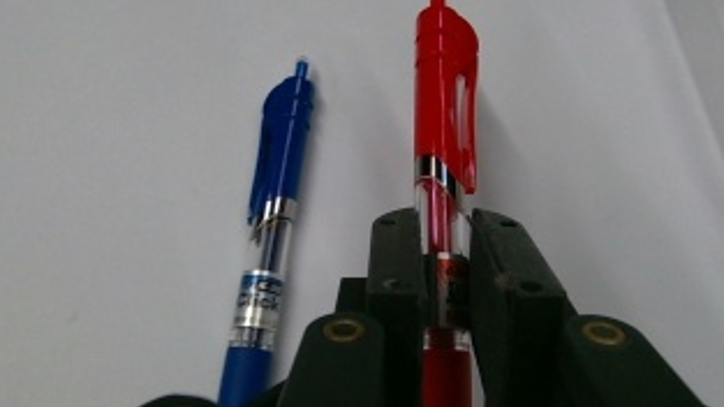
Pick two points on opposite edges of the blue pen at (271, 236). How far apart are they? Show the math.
Actual span ≈ 1.0 cm
Edges: (251, 233), (287, 239)
Span in pixels = √((287 − 251)² + (239 − 233)²) = 36 px
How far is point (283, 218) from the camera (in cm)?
14.6
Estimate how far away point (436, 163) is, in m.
0.100
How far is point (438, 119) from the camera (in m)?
0.104
